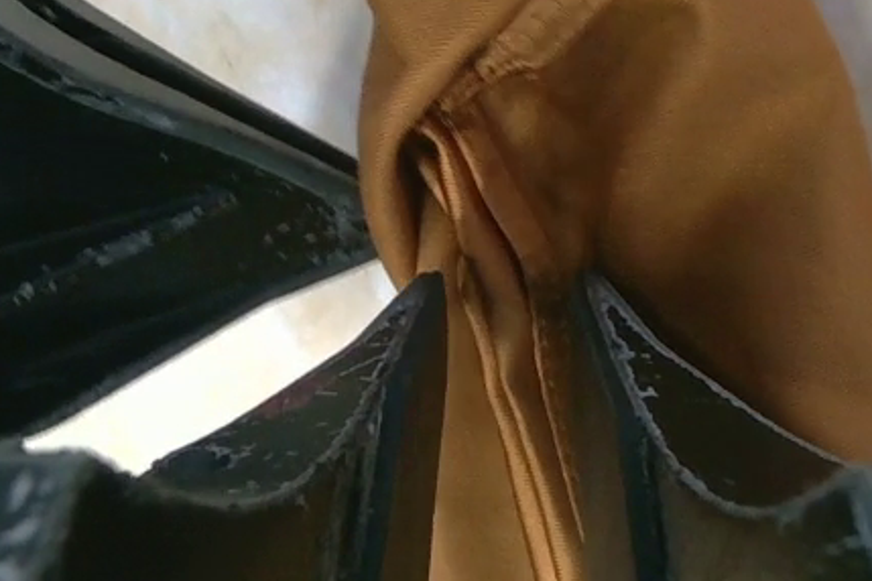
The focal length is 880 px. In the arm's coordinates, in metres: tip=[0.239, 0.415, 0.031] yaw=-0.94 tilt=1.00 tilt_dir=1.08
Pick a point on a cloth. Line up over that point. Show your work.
Cloth: pixel (610, 124)
Where the gripper would land: (507, 291)
Error right in the picture: about 0.022 m
Error up in the picture: about 0.027 m
Picture right, in the arm's axes = (cos(yaw), sin(yaw)) = (cos(-0.94), sin(-0.94)) = (0.590, -0.808)
Picture up, in the arm's axes = (-sin(yaw), cos(yaw)) = (0.808, 0.590)
Move = error right * picture right + error up * picture up = 0.022 * (0.590, -0.808) + 0.027 * (0.808, 0.590) = (0.035, -0.002) m
Goal = tip + move = (0.239, 0.415) + (0.035, -0.002) = (0.274, 0.413) m
Length of the move = sqrt(0.035^2 + (-0.002)^2) = 0.035 m
Already lined up (within 0.02 m)? 0.035 >= 0.02, so no
